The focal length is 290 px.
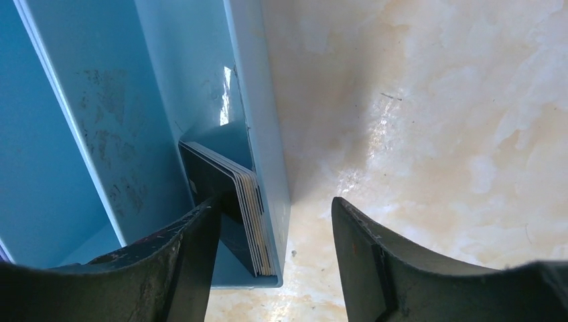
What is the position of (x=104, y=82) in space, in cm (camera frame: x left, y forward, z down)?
(8.0, 12.7, -3.6)

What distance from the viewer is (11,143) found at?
0.143 m

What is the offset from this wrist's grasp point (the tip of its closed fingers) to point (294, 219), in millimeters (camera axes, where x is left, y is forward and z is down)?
(-11, 57, 19)

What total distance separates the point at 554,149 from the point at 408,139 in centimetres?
8.0

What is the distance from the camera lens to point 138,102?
0.494 ft

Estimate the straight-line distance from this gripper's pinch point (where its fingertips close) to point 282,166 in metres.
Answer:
0.035

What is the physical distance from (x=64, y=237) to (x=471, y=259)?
259 mm

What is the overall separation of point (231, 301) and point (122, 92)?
18.9 cm

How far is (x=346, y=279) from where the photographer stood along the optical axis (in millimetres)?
115

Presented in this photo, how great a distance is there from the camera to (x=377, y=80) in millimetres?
162

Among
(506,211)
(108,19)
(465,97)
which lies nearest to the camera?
(108,19)

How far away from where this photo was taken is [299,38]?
160 mm

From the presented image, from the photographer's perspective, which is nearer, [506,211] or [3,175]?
[3,175]

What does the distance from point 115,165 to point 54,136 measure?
0.238 feet

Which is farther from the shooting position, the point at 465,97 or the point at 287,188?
the point at 287,188

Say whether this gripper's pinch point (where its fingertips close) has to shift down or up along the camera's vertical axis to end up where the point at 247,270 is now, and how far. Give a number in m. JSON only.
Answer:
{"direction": "down", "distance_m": 0.032}

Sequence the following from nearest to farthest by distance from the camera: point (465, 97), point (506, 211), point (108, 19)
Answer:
point (108, 19) → point (465, 97) → point (506, 211)

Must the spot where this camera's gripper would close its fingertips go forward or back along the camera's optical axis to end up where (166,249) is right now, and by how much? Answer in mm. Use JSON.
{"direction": "back", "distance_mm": 69}

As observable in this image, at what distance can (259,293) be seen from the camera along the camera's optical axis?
0.781ft

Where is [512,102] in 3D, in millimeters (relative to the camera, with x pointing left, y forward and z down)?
(-125, 156, -33)

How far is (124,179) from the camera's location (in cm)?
13.3

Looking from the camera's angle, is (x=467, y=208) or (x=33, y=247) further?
(x=467, y=208)

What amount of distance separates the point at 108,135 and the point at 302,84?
4.07 inches

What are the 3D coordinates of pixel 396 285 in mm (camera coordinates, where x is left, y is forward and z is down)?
(-26, 66, 28)

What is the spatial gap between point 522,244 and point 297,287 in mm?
158

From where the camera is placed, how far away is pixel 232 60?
0.166 metres

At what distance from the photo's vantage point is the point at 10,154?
14.1 cm
